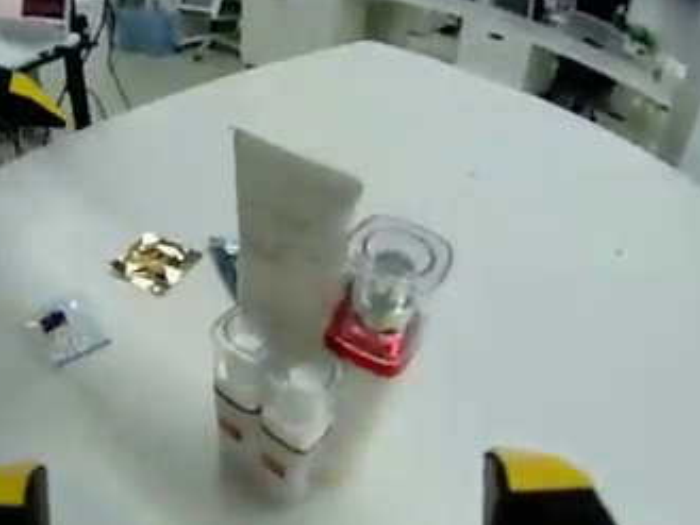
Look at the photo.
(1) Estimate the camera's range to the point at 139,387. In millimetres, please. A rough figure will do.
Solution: approx. 272 millimetres
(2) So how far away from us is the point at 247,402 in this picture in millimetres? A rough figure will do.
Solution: approx. 189 millimetres
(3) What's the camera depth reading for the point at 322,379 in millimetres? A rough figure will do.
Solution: approx. 172 millimetres
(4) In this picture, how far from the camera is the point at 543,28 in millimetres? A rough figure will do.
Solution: approx. 2483 millimetres
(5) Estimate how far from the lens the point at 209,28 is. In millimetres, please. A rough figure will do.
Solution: approx. 3097 millimetres
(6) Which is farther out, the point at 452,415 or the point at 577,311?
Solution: the point at 577,311
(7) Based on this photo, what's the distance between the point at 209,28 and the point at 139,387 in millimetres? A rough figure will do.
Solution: approx. 3563 millimetres
